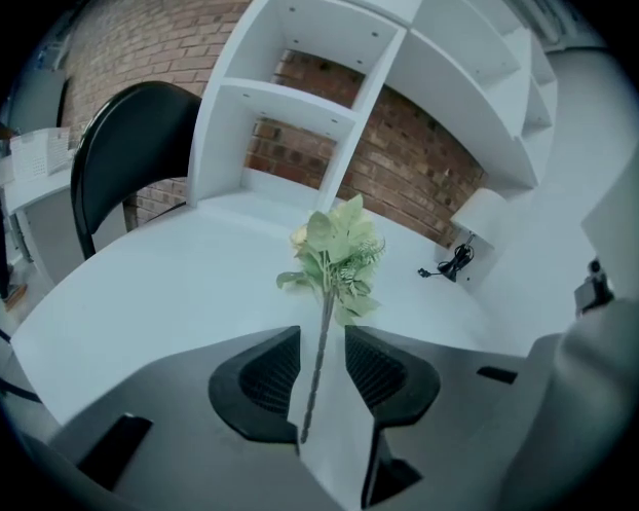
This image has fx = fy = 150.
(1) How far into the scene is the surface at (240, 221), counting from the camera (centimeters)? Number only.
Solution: 27.0
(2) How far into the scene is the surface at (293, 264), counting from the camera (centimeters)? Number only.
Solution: 22.7
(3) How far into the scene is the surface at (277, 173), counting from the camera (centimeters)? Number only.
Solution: 49.3
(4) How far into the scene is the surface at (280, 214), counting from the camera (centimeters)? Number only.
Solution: 36.6
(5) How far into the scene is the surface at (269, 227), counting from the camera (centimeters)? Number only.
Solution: 29.1
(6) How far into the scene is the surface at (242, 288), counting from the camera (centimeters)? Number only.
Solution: 16.0
